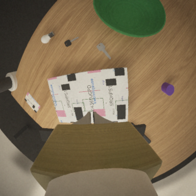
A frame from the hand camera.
In the camera picture, the jaws need to travel toward the key seen at x=102, y=49 by going up.
The lateral correction needed for the bowl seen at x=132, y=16 is to the right.
For the fingertips to be even with the key seen at x=102, y=49, the arm must advance 105 millimeters.
In the photo, the cylinder is found to the right of the gripper.
Aligning the TCP with the bulb requires a shift to the left.
The camera is separated from the bowl by 171 millimeters.
Projected onto the approach axis, the distance from the fingertips to the cylinder comes to 52 millimeters.
To reach the key seen at x=102, y=49, the hand has to go right.
